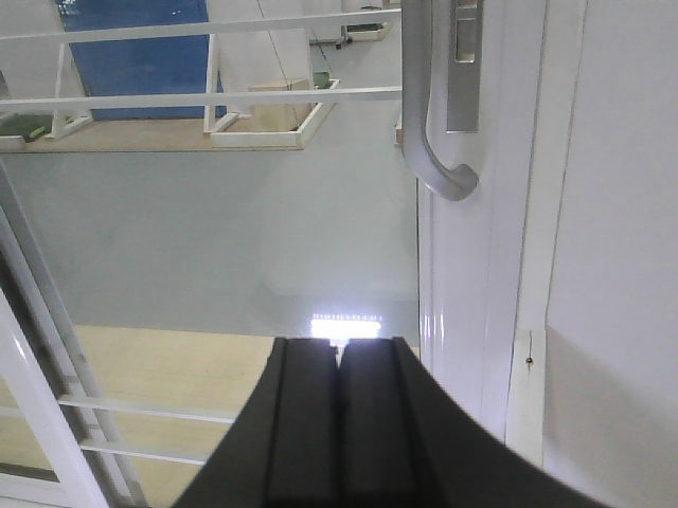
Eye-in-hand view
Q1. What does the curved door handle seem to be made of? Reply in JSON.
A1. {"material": "metal"}

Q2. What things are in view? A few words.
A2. White door, handle, glass, white rails, cardboard box, dark gripper

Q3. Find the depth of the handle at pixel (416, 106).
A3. 43.8 centimeters.

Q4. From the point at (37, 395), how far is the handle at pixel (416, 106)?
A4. 79.2 centimeters.

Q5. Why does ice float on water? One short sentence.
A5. Ice floats because it is less dense than liquid water.

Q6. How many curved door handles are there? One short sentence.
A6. There is one curved door handle.

